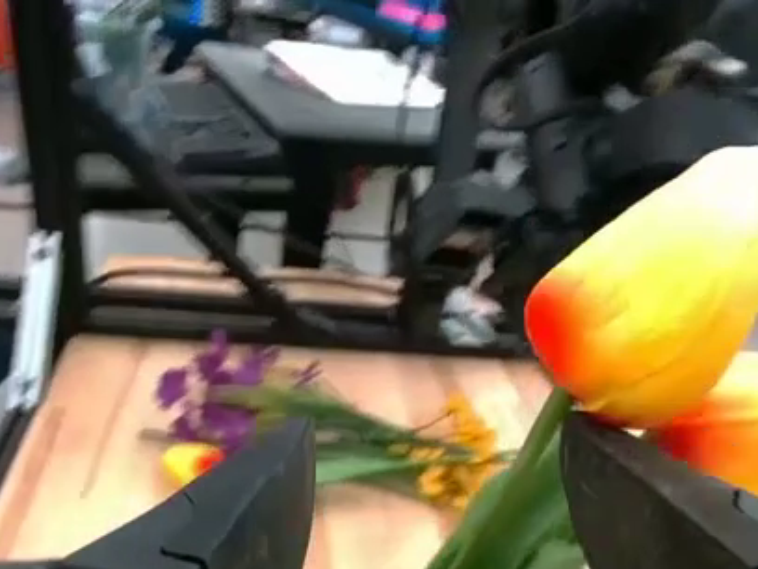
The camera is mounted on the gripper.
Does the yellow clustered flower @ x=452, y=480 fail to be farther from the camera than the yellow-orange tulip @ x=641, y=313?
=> no
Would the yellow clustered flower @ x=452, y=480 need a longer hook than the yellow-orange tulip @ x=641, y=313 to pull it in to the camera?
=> yes
